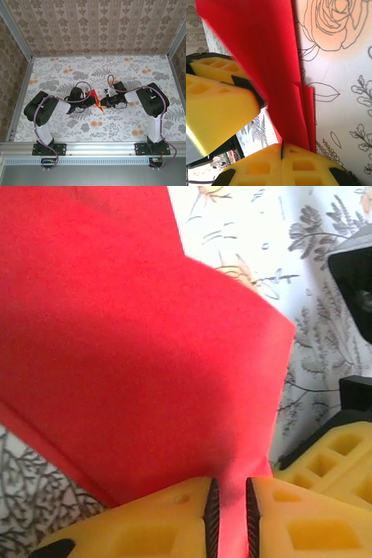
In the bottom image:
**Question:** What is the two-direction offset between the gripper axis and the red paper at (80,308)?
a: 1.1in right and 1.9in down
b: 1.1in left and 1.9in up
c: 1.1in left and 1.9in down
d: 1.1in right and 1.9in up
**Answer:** b: 1.1in left and 1.9in up

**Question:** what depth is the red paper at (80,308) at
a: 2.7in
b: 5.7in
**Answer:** a: 2.7in

